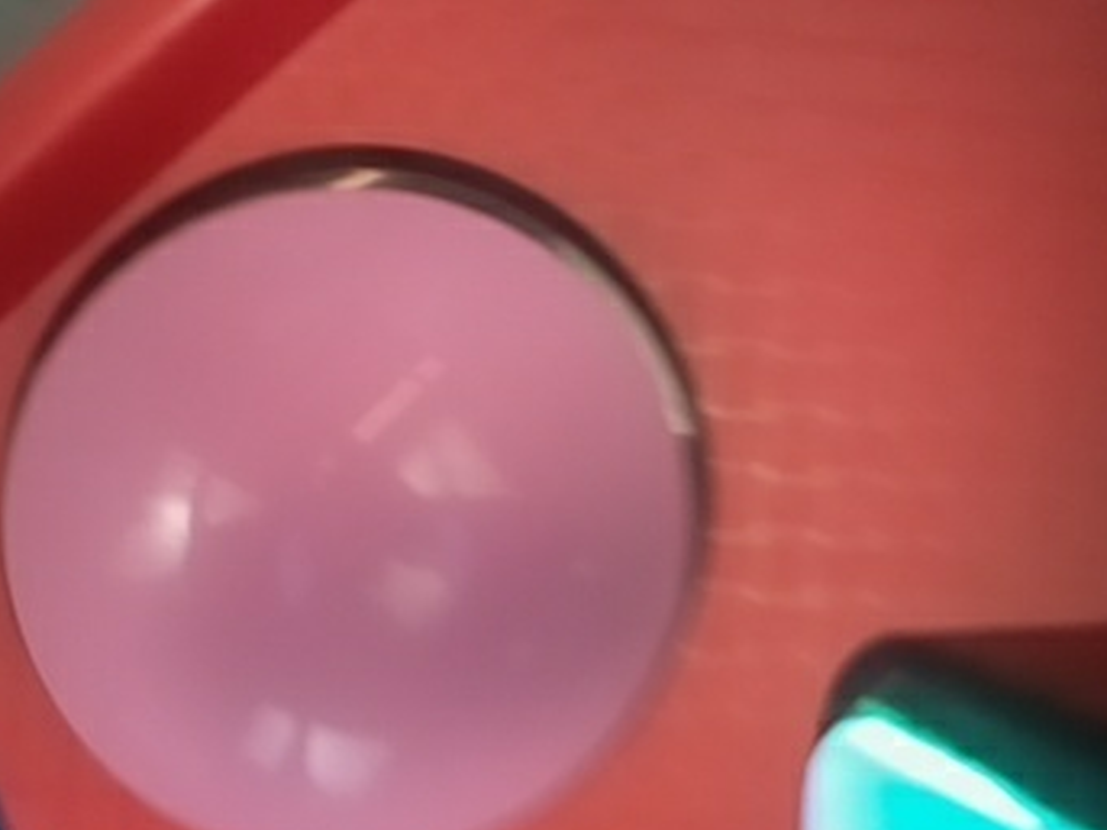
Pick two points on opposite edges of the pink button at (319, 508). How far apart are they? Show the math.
Real size ~ 6.9 cm
Edges: (4, 508), (701, 508)
Size in the image = 701 - 4 = 697 px
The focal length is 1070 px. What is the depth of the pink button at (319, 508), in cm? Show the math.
Depth = focal length * real size / size in the image = 1070 * 6.9 / 697 = 10.6 cm
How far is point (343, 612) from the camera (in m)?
0.10
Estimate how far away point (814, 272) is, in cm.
13.9
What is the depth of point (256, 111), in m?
0.14
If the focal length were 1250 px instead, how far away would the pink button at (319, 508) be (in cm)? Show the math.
Depth = focal length * real size / size in the image = 1250 * 6.9 / 697 = 12.4 cm
